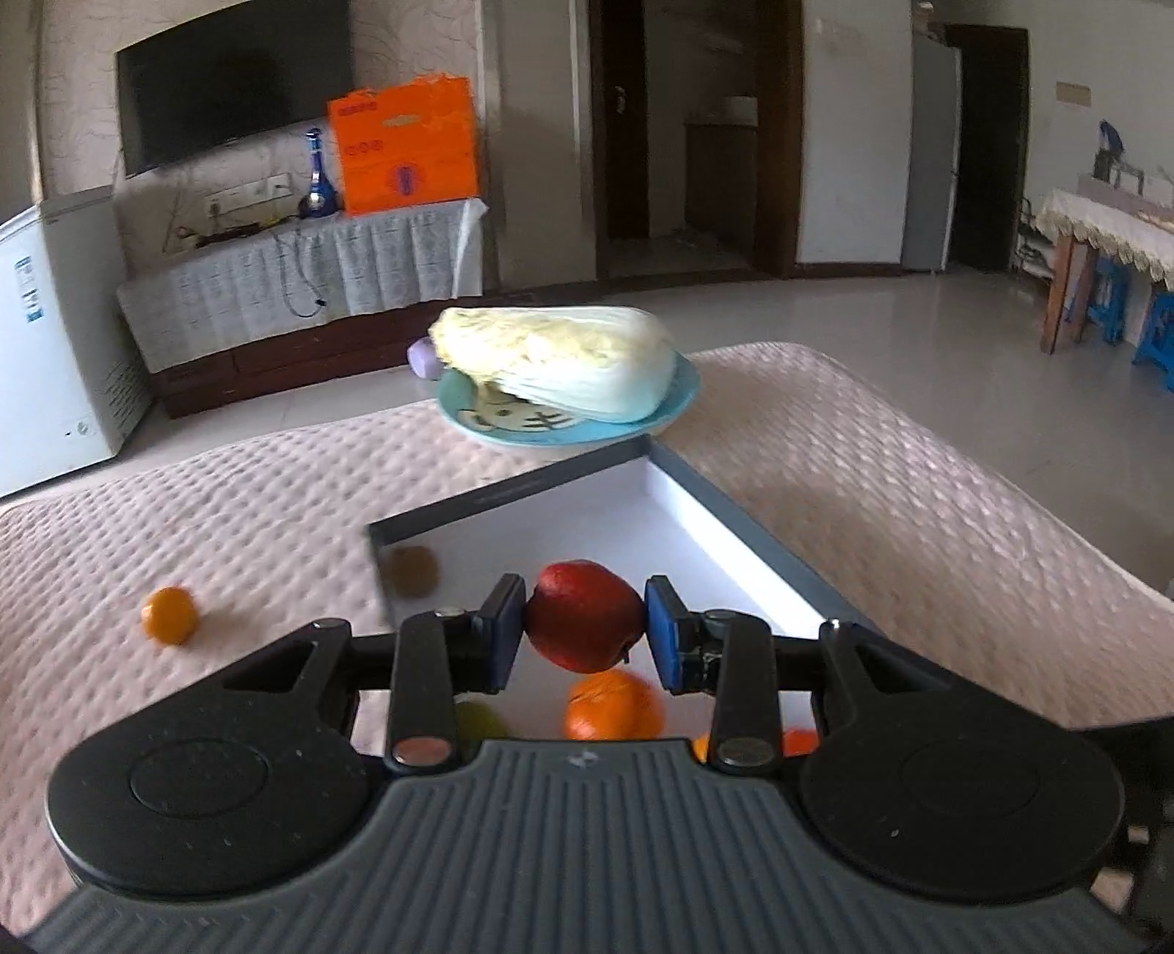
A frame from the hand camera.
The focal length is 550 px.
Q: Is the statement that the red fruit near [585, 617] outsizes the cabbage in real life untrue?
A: Yes.
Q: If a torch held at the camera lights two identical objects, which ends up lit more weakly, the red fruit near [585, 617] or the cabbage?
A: The cabbage.
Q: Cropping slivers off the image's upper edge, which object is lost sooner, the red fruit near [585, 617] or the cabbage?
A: The cabbage.
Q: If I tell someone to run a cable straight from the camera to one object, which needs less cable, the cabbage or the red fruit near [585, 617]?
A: The red fruit.
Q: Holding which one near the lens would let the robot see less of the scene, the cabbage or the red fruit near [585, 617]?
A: The cabbage.
